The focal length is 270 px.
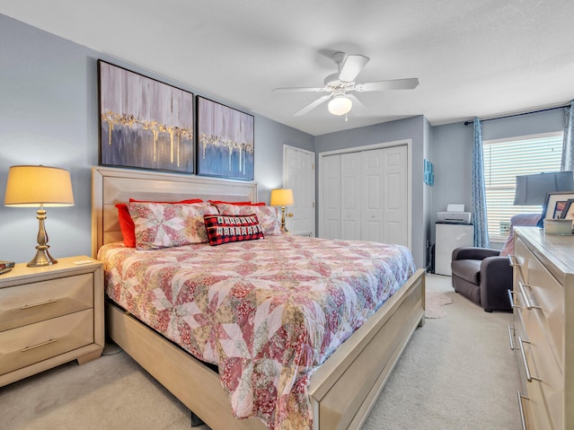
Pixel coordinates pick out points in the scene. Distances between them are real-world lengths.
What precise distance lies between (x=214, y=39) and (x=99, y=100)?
1.17m

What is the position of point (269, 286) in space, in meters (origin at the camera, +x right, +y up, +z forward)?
(-0.08, -0.32, 1.20)

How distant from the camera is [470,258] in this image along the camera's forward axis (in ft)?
11.3

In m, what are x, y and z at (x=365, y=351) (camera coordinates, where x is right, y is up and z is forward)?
(0.39, -0.68, 1.33)

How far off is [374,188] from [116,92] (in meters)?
3.83

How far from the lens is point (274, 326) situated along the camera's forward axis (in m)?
0.99

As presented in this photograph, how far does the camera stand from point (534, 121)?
3879 millimetres

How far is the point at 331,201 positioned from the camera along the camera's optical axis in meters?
5.16

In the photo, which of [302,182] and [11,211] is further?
[302,182]

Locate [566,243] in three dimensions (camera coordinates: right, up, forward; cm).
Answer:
(113, -12, 108)

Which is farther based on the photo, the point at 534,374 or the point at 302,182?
the point at 302,182

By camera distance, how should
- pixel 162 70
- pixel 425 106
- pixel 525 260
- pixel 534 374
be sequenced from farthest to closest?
pixel 425 106, pixel 162 70, pixel 525 260, pixel 534 374

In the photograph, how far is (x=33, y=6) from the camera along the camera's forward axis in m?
1.86

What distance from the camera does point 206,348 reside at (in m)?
1.24

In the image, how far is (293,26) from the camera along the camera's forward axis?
204 cm

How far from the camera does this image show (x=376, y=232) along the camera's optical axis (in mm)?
4608

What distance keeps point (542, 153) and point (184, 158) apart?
4917 mm

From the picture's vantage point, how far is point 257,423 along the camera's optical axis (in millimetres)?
1043

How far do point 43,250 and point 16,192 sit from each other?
44cm

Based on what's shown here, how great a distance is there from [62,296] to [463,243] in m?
4.85

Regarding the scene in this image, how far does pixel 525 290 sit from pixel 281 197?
9.90 ft

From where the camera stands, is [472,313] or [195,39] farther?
[472,313]

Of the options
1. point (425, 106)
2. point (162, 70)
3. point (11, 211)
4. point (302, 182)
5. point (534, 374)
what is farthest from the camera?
point (302, 182)
